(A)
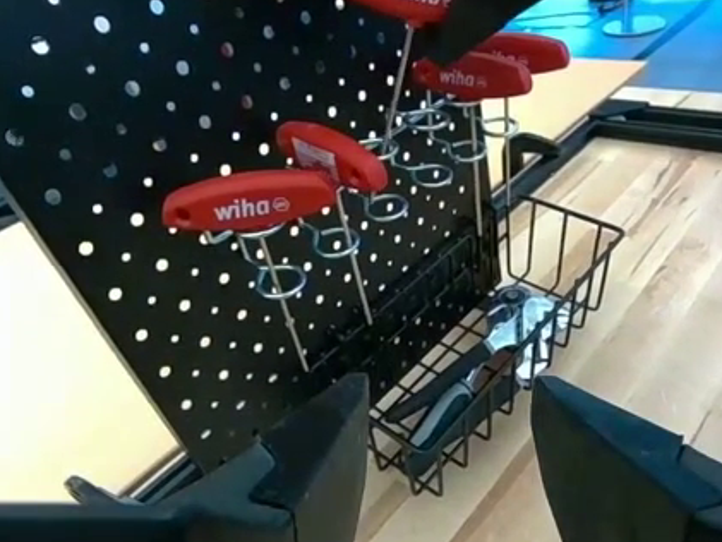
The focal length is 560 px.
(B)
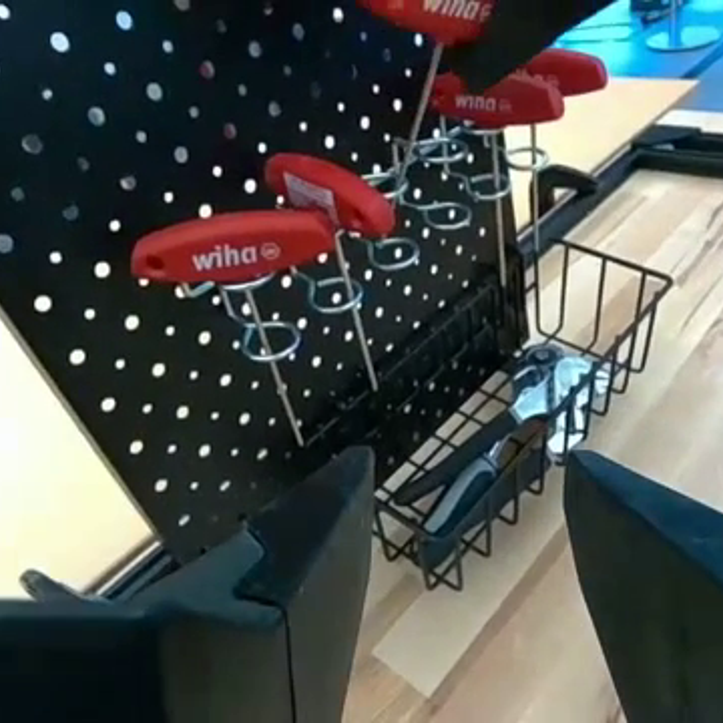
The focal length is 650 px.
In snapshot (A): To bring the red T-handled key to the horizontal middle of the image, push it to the left.
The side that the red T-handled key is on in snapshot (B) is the right.
